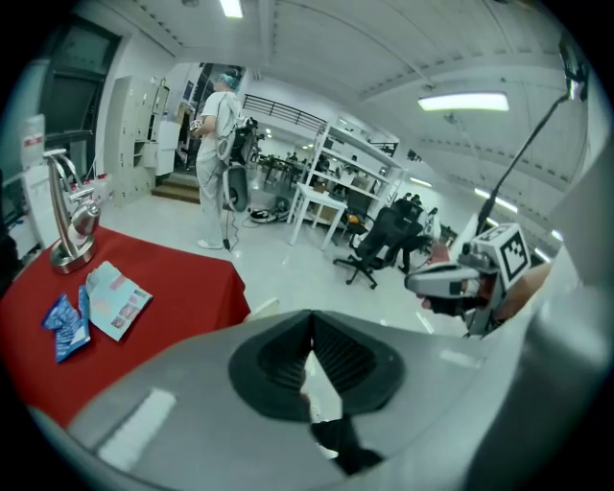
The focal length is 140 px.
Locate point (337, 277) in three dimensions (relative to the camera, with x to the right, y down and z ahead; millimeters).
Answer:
(354, 479, 1745)

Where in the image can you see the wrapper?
[66, 324]

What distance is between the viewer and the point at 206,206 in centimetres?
119.5

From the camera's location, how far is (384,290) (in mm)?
1844

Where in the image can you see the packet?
(117, 299)

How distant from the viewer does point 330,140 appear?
214.4 cm

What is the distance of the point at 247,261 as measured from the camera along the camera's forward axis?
4.755 feet

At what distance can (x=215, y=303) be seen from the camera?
9.28 inches

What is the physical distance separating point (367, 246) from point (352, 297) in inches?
23.59

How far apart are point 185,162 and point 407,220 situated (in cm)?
444.1

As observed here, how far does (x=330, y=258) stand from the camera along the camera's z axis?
6.831 ft

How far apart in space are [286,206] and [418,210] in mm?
2362

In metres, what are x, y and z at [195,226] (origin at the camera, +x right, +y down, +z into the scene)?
(-1.440, -0.158, 1.557)

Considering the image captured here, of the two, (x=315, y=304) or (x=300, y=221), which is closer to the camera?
(x=315, y=304)

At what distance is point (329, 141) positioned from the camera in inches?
84.59

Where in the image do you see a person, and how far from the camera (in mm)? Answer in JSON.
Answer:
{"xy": [216, 144], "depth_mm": 942}

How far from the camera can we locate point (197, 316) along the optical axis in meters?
0.198

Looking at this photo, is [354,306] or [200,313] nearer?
[200,313]

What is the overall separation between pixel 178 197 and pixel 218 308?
2.719 metres

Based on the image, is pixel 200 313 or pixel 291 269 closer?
pixel 200 313
